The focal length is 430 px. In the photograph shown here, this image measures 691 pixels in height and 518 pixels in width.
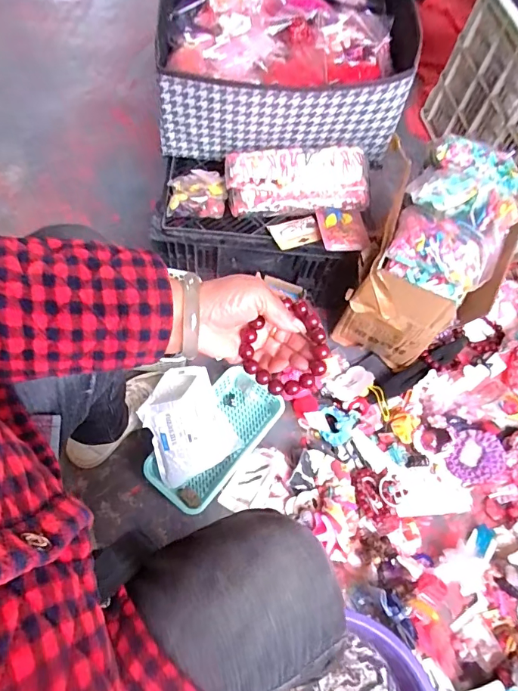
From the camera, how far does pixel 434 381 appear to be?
0.85m

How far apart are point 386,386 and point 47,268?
68.6cm

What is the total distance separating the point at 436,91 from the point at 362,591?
111.4 cm

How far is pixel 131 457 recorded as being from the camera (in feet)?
2.48

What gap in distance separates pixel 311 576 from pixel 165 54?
31.88 inches

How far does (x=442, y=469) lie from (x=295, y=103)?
66.7 centimetres

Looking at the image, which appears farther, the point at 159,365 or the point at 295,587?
the point at 159,365

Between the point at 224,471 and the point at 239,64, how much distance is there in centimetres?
65.4

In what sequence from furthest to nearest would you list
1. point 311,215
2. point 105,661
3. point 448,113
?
point 448,113, point 311,215, point 105,661

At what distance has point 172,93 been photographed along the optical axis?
2.267ft

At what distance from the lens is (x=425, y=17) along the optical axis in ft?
4.33

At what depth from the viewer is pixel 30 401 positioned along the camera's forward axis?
0.38m

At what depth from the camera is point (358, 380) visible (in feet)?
2.81

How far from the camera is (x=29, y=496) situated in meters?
0.22

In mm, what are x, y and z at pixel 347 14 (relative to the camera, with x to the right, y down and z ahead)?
(136, -535, 780)

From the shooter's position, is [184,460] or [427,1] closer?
[184,460]

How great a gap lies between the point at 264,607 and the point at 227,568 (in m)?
0.04

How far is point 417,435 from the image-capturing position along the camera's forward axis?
84.5 cm

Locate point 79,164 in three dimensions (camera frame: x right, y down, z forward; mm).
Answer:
(-470, -462, 1121)

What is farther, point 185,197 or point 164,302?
point 185,197

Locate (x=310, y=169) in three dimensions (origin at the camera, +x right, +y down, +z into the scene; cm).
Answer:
(7.7, -28.0, 74.5)

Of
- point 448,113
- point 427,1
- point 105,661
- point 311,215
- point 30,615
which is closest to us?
point 30,615

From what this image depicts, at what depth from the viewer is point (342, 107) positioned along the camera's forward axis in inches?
27.98
